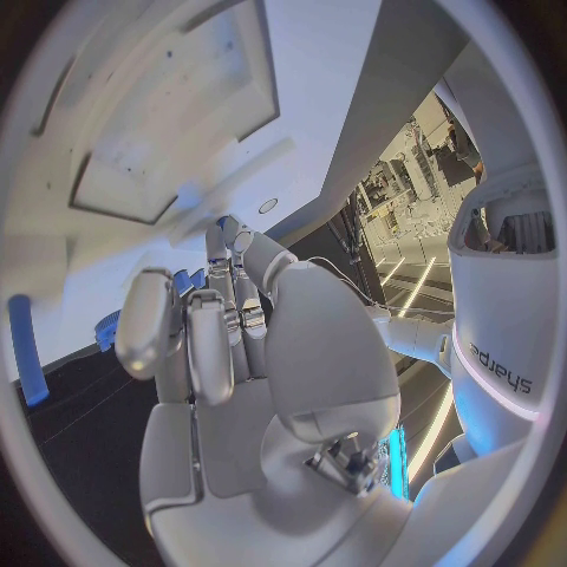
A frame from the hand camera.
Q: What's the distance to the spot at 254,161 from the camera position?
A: 0.09 metres
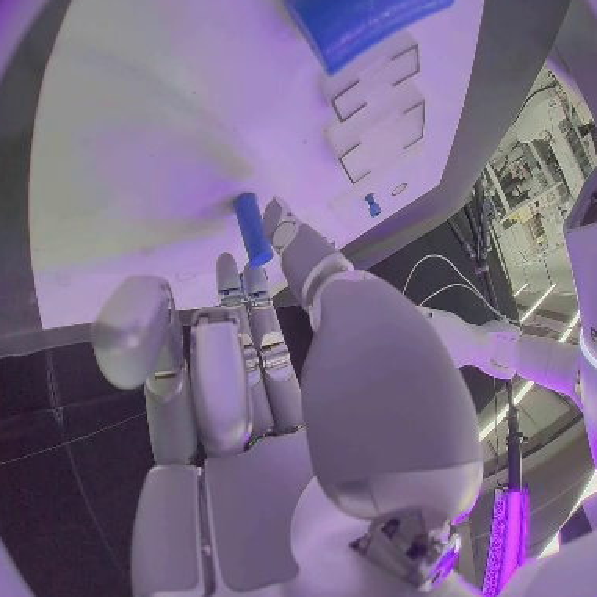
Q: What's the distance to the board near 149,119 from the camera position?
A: 0.07 metres
